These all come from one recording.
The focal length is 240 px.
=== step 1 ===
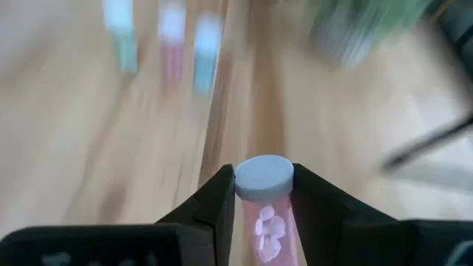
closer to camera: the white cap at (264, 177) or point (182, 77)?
the white cap at (264, 177)

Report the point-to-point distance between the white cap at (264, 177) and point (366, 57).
roughly 35.8 cm

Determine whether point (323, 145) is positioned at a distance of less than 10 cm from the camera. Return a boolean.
false

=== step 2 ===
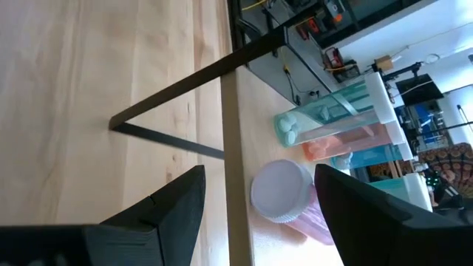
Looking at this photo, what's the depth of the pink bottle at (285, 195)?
roughly 10.1 cm

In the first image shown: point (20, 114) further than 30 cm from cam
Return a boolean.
false

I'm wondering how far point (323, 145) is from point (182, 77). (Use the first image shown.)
roughly 17.4 cm

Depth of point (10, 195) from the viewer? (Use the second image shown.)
roughly 15.2 cm

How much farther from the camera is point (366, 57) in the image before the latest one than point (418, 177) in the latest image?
23.9 cm

